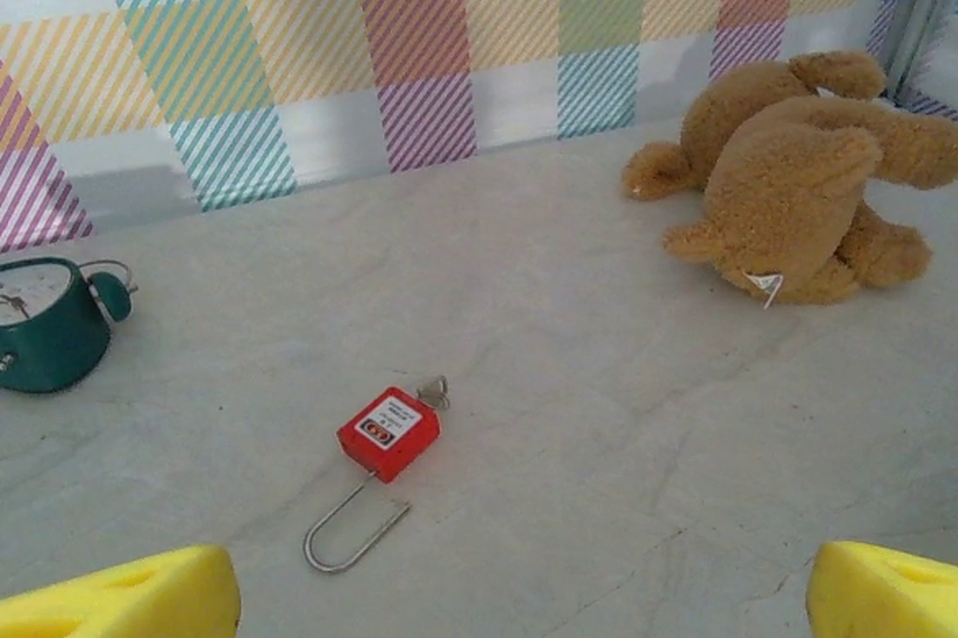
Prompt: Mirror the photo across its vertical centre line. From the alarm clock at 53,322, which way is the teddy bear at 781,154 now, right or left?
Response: left

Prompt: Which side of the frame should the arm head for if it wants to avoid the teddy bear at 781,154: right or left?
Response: left

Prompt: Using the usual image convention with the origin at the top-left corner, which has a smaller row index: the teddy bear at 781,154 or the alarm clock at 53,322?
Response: the teddy bear

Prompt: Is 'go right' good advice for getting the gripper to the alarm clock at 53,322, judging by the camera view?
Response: no

